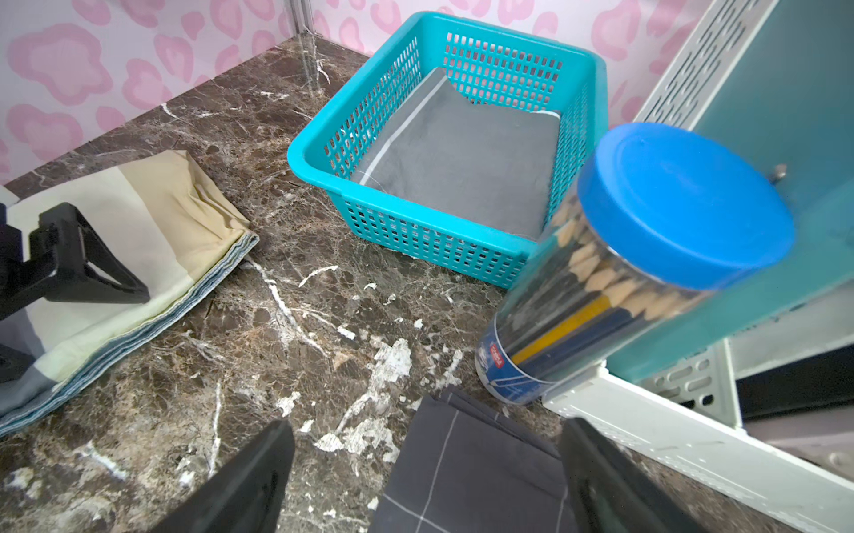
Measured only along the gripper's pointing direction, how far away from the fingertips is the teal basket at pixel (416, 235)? 0.194 meters.
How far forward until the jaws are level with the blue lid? 0.038 meters.
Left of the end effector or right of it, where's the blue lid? Right.
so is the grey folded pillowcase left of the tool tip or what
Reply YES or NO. NO.
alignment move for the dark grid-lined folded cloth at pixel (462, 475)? Right: 0.027 meters / down: 0.134 meters.
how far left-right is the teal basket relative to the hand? Left: 0.008 meters.
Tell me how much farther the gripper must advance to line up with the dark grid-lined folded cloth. 0.068 meters.
